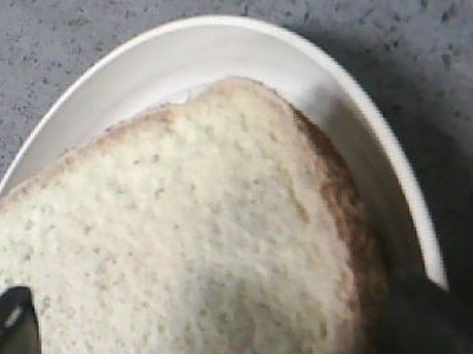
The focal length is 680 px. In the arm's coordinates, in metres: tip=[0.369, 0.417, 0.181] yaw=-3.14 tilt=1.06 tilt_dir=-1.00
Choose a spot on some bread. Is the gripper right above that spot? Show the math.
Bread: at (194, 250)
Spot straight below the gripper: (275, 339)
Gap right in the picture ≈ -0.016 m
Gap up in the picture ≈ 0.019 m
Picture right, in the arm's axes = (cos(yaw), sin(yaw)) = (cos(-3.14), sin(-3.14)) = (-1.000, -0.002)
Picture up, in the arm's axes = (-sin(yaw), cos(yaw)) = (0.002, -1.000)
Move = gap right × picture right + gap up × picture up = -0.016 × (-1.000, -0.002) + 0.019 × (0.002, -1.000) = (0.016, -0.019) m
Target = tip + move = (0.369, 0.417) + (0.016, -0.019) = (0.385, 0.398) m
Length of the move = √(0.016² + (-0.019)²) = 0.025 m
Lined up (within 0.02 m)? 0.025 ≥ 0.02, so no
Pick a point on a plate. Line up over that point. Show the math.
Plate: at (184, 54)
Spot straight below the gripper: (275, 339)
Gap right in the picture ≈ -0.047 m
Gap up in the picture ≈ 0.095 m
Picture right, in the arm's axes = (cos(yaw), sin(yaw)) = (cos(-3.14), sin(-3.14)) = (-1.000, -0.002)
Picture up, in the arm's axes = (-sin(yaw), cos(yaw)) = (0.002, -1.000)
Move = gap right × picture right + gap up × picture up = -0.047 × (-1.000, -0.002) + 0.095 × (0.002, -1.000) = (0.047, -0.095) m
Target = tip + move = (0.369, 0.417) + (0.047, -0.095) = (0.416, 0.322) m
Length of the move = √(0.047² + (-0.095)²) = 0.106 m
Lined up already (within 0.02 m)? 0.106 ≥ 0.02, so no
